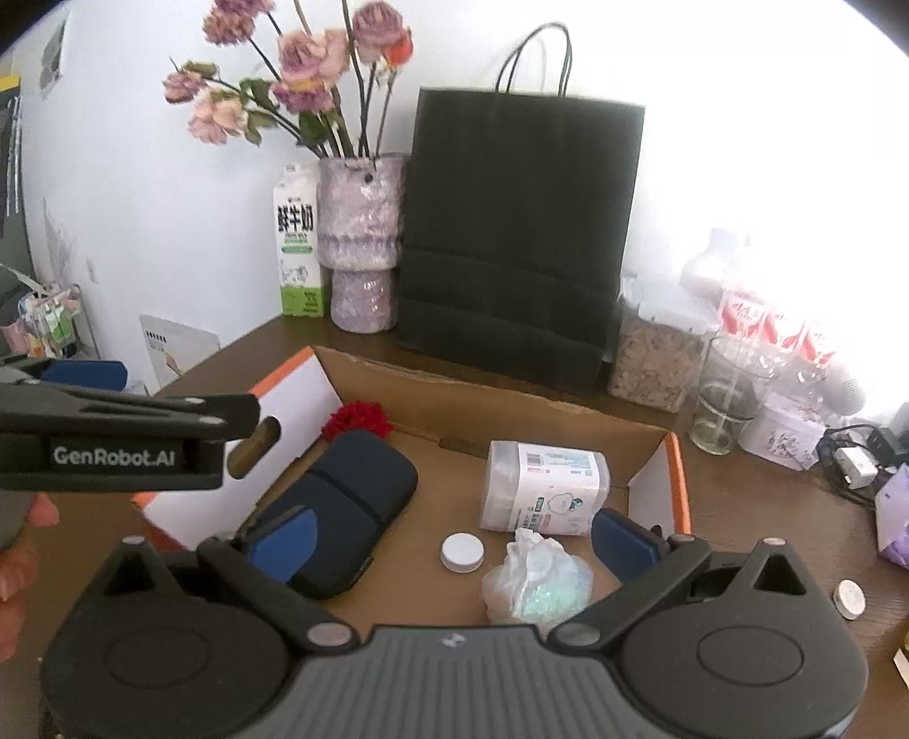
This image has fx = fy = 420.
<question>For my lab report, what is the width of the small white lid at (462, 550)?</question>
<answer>About 0.029 m</answer>
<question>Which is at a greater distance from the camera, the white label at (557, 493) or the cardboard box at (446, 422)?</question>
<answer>The cardboard box</answer>
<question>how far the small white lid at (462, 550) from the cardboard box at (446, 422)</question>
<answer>About 0.128 m</answer>
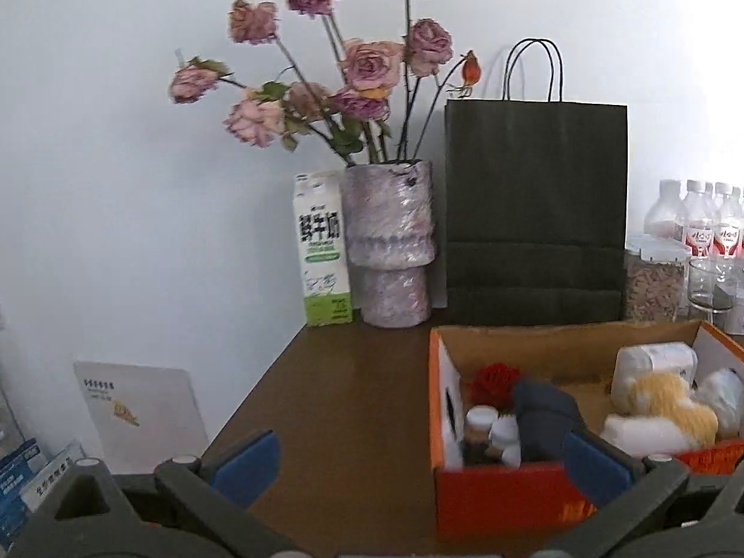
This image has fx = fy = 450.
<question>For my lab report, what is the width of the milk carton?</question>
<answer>About 0.069 m</answer>
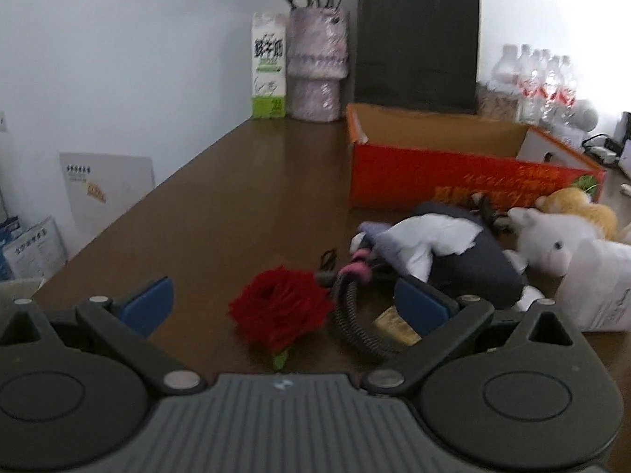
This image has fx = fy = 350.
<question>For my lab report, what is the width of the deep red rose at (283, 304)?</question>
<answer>About 0.053 m</answer>
